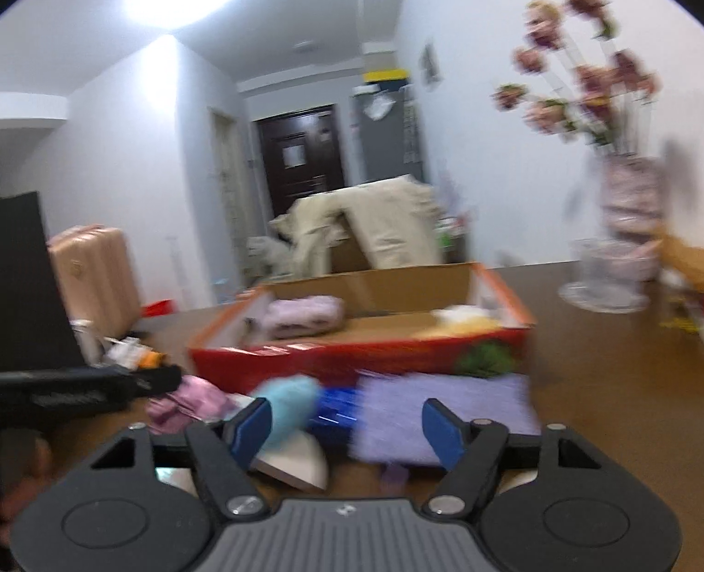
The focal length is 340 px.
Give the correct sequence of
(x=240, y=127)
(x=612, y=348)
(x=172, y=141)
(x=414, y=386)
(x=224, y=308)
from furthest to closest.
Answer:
(x=240, y=127), (x=172, y=141), (x=224, y=308), (x=612, y=348), (x=414, y=386)

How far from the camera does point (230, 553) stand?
0.038 m

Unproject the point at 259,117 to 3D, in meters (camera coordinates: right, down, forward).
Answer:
(-1.270, -2.405, 4.303)

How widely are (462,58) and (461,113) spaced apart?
33.2cm

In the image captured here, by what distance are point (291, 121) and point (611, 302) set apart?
4.736m

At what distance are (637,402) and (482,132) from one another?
1.506 m

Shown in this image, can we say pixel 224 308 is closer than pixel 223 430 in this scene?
No

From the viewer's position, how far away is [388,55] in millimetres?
3090

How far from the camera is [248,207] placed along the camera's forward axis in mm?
4050

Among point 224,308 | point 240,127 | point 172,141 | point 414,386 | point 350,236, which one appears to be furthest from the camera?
point 240,127

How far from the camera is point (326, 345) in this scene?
0.287 m

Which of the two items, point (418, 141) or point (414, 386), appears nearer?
point (414, 386)

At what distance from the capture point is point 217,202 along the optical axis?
315.5 cm

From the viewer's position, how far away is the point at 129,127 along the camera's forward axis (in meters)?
2.312

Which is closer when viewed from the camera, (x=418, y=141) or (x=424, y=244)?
(x=424, y=244)

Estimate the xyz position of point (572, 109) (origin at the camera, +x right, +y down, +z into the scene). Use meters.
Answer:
(0.449, -0.380, 0.530)

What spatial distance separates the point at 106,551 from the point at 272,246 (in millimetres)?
3986

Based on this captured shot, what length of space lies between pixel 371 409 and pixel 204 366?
0.180m

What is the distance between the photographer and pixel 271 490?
215 mm

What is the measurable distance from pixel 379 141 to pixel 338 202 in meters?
1.987

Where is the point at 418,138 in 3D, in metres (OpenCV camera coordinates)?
(0.582, -1.325, 2.816)

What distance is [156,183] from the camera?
247.5cm

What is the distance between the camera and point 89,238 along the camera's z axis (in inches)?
19.93
